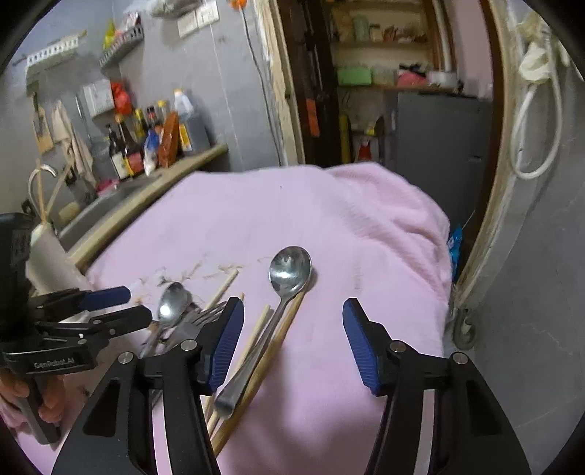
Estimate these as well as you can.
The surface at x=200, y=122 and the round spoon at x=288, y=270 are 69.0 cm apart.
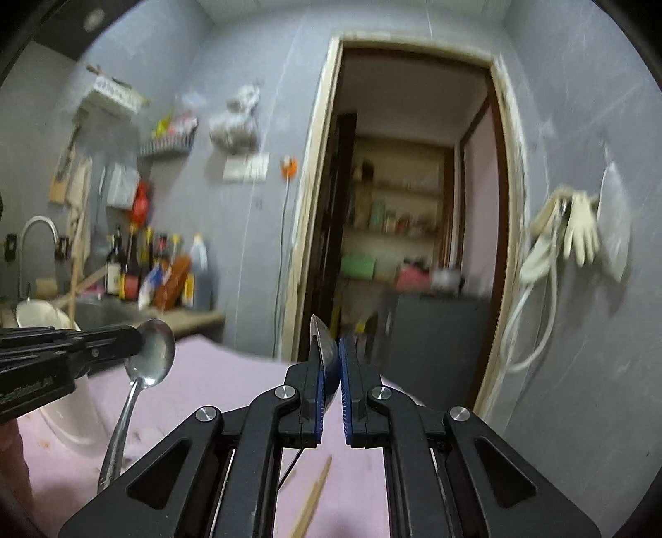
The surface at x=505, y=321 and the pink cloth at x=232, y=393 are 80.7 cm apart.
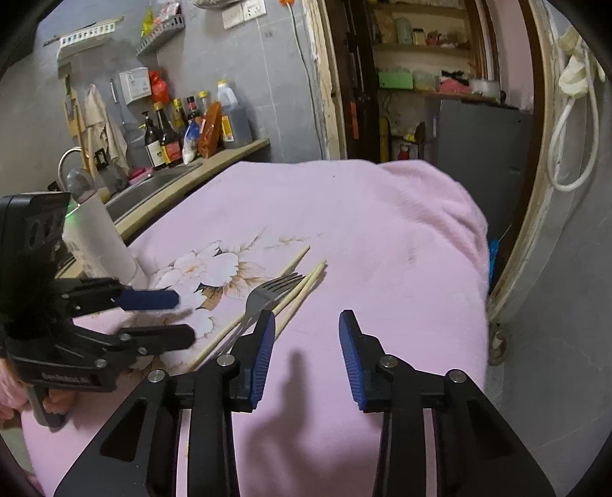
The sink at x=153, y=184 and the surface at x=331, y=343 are 89.9 cm apart.
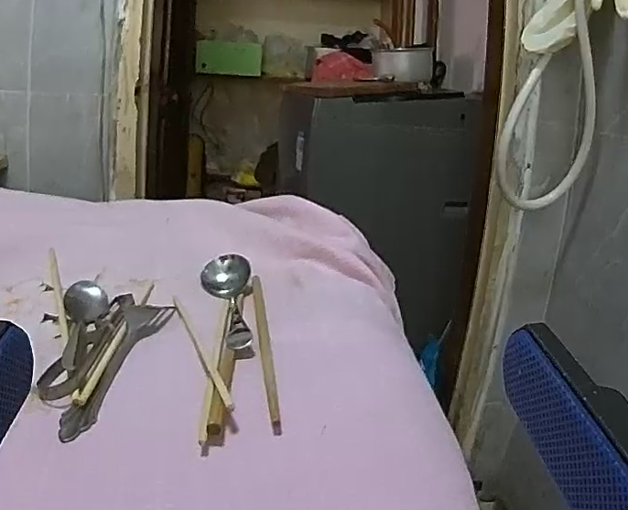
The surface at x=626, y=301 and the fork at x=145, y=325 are 76.9 cm apart.
